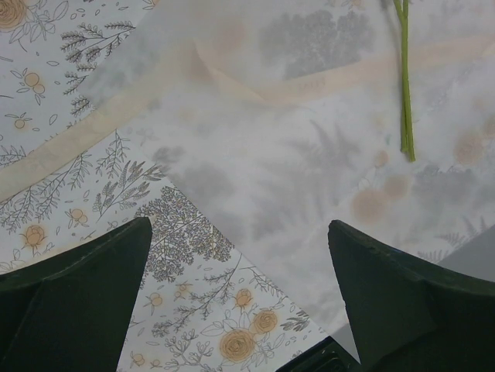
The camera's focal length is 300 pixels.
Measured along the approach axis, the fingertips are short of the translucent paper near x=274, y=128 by 17.2 centimetres.
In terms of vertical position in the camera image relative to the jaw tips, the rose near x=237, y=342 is further down.
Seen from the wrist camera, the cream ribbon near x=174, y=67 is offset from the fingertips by 6.6 centimetres to the left.
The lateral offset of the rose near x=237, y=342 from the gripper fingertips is 0.3 centimetres to the left.
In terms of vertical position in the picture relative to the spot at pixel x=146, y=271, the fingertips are further up.
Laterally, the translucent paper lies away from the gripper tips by 3.5 centimetres to the right.
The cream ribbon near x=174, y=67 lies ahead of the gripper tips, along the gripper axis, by 19.8 centimetres.
